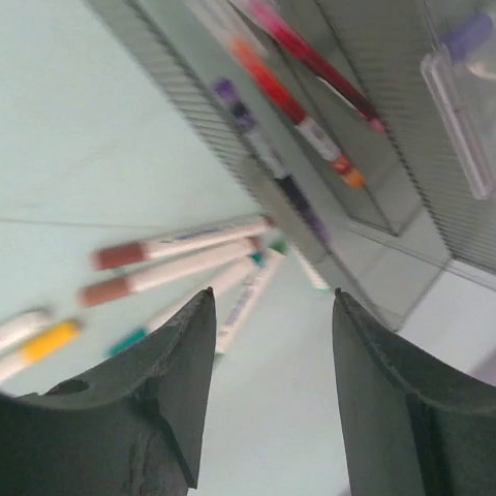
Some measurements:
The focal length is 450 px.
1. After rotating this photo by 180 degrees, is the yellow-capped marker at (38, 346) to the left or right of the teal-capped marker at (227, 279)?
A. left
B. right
B
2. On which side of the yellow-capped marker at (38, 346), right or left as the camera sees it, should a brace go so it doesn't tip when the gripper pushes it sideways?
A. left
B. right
A
